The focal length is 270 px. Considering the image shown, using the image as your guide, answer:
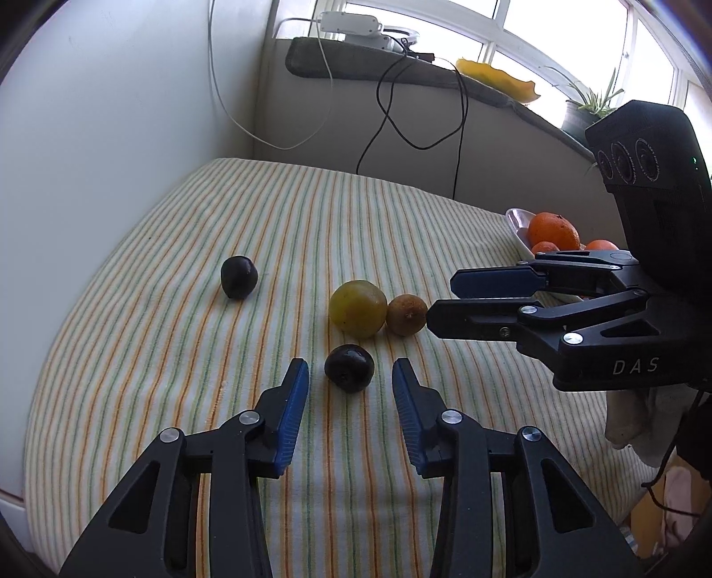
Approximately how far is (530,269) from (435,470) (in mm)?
125

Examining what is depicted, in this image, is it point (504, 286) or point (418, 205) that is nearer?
point (504, 286)

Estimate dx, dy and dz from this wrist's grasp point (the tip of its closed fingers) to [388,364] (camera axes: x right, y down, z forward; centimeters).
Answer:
(2.1, 0.4, 1.9)

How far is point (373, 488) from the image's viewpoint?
0.325 ft

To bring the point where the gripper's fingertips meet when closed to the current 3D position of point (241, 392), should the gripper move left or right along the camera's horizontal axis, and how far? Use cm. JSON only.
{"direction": "left", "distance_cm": 5.3}

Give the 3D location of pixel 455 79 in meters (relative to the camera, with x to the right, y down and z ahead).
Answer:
(0.190, -0.393, 0.352)

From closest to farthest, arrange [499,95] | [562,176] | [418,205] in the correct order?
[418,205]
[499,95]
[562,176]

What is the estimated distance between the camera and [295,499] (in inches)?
3.55

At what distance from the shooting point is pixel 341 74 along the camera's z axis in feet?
1.176

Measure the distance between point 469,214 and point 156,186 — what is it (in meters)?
0.366

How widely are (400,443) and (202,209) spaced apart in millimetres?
240

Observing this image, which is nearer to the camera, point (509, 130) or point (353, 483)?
point (353, 483)

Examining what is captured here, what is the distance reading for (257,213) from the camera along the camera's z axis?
22.6cm

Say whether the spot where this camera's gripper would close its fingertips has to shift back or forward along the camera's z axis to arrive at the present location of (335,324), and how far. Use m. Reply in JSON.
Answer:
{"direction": "forward", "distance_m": 0.031}

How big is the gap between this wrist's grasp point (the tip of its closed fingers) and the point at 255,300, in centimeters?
7.5

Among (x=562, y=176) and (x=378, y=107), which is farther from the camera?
(x=562, y=176)

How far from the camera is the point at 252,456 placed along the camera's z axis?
0.213 feet

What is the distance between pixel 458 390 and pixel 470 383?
0.42 inches

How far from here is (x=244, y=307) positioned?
15.8 cm

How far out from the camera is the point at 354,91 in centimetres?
38.3

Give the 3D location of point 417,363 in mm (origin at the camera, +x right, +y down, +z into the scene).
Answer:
(39, 39, 153)

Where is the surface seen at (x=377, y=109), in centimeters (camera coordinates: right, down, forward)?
(4.8, -33.5, 40.7)

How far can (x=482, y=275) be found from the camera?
0.490 ft

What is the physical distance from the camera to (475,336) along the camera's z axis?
10.9 centimetres

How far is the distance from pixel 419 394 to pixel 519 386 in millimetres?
111

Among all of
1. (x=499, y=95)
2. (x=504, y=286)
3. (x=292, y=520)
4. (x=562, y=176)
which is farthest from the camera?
(x=562, y=176)

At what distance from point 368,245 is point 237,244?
0.348 feet
